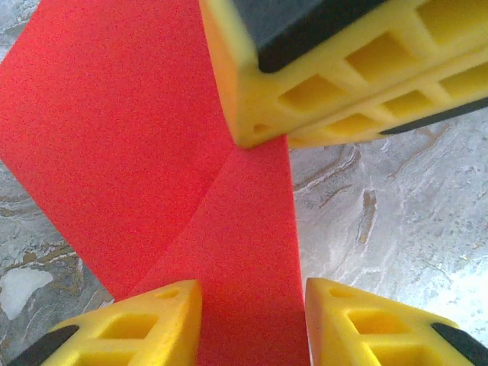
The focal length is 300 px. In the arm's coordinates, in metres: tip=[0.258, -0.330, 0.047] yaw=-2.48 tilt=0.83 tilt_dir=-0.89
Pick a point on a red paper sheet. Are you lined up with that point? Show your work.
Red paper sheet: at (116, 140)
Where the gripper would land, going straight down: (251, 296)
Offset right in the picture ≈ -0.056 m
Offset up in the picture ≈ 0.060 m
Picture right, in the arm's axes = (cos(yaw), sin(yaw)) = (cos(-2.48), sin(-2.48)) = (-0.789, -0.614)
Picture up, in the arm's axes = (-sin(yaw), cos(yaw)) = (0.614, -0.789)
Move = offset right · picture right + offset up · picture up = -0.056 · (-0.789, -0.614) + 0.060 · (0.614, -0.789) = (0.081, -0.013) m
New position = tip + move = (0.258, -0.330) + (0.081, -0.013) = (0.339, -0.343) m
Length of the move = √(0.081² + (-0.013)²) = 0.082 m
Lined up (within 0.02 m)? 0.082 ≥ 0.02, so no
